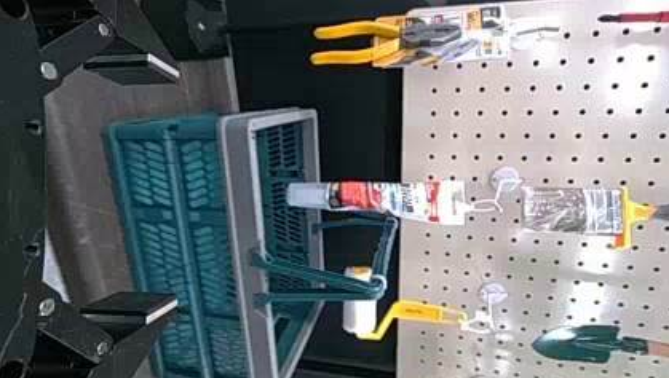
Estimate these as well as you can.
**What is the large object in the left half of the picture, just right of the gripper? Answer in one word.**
Basket

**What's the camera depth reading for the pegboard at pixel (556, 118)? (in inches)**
16.6

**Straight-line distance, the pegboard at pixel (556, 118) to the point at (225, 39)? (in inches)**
18.7

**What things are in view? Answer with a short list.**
Basket, pliers, tube, paintbrush, paint roller, trowel, pegboard, gripper

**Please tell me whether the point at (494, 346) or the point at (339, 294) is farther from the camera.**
point at (494, 346)

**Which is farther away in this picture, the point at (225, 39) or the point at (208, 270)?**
point at (225, 39)

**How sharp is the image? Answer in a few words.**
Somewhat soft and low-resolution

